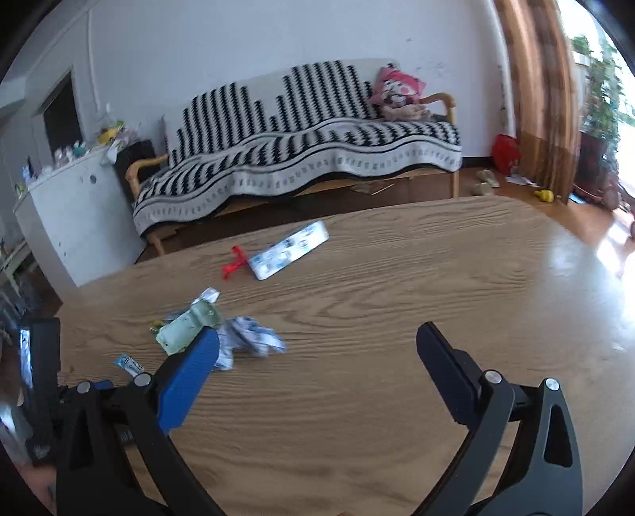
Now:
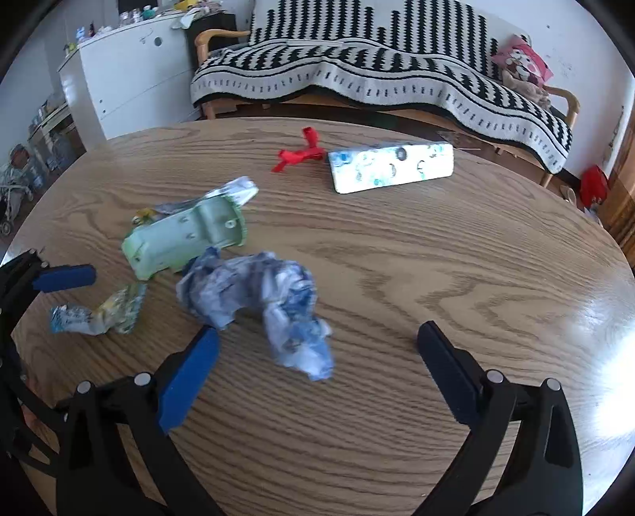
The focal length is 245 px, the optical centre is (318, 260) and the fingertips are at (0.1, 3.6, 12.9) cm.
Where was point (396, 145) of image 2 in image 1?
[286, 238]
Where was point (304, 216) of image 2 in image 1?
[246, 298]
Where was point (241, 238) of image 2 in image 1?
[219, 319]
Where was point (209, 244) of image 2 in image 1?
[202, 327]
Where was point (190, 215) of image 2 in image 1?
[188, 315]
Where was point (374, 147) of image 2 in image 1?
[272, 247]
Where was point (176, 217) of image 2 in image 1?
[180, 318]
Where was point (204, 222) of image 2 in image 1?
[197, 317]
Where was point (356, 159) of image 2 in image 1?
[264, 257]
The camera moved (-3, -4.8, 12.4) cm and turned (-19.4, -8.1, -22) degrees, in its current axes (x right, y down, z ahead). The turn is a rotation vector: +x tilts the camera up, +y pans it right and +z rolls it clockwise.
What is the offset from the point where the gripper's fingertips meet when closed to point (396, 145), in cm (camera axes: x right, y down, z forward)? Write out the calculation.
Match in image 1: (286, 238)
Lens distortion: too large to triangulate
Depth by eye: about 17.2 cm
Right of the camera: about 6.2 cm
Down from the camera: about -9.1 cm
Offset = (right, down, depth) - fingertips = (6.2, -9.1, 17.2) - (0.1, 3.6, 12.9) = (6.1, -12.7, 4.3) cm
Between the fingers? no
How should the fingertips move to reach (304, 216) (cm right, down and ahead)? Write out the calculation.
Match in image 1: (246, 298)
Lens distortion: too large to triangulate
Depth by eye: about 16.6 cm
Right of the camera = (x - centre x) * depth / focal length = (304 - 318) * 16.6 / 245 = -0.9 cm
Down from the camera = (y - centre y) * depth / focal length = (216 - 260) * 16.6 / 245 = -3.0 cm
Offset = (right, down, depth) - fingertips = (-0.9, -3.0, 16.6) - (0.1, 3.6, 12.9) = (-1.0, -6.6, 3.7) cm
Between the fingers? no
